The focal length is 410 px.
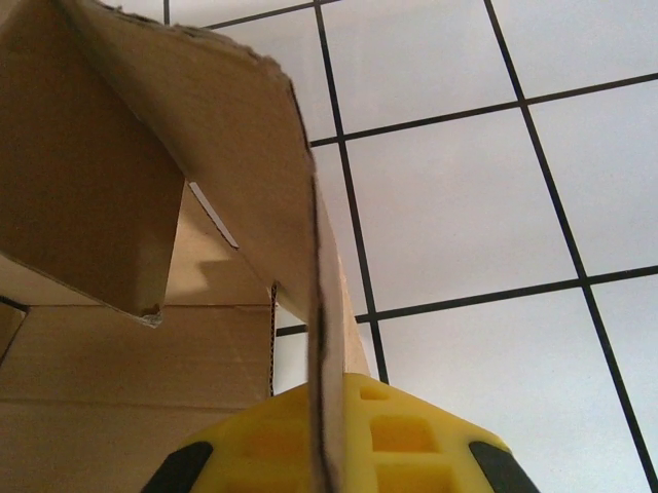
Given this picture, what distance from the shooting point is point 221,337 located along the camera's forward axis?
19.9 centimetres

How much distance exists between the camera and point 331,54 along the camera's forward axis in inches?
9.54

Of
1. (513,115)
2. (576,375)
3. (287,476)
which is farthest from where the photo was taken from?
(513,115)

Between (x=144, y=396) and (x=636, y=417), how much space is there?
0.722 feet

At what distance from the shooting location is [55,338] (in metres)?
0.206

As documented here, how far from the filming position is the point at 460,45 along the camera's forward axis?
233 mm

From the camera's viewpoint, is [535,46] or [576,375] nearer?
[576,375]

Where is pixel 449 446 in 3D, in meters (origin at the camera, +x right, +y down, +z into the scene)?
(0.019, 0.030, 0.062)

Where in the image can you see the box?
(206, 114)

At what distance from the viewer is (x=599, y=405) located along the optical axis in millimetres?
173

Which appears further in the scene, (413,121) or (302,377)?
(413,121)

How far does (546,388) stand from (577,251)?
66 mm

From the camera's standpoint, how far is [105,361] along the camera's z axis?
7.91 inches

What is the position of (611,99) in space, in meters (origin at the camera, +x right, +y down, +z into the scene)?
(0.149, -0.080, 0.212)

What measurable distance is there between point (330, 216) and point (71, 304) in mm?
144

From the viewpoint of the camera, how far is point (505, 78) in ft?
0.732

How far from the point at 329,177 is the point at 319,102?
0.049m

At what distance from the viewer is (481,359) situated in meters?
0.184
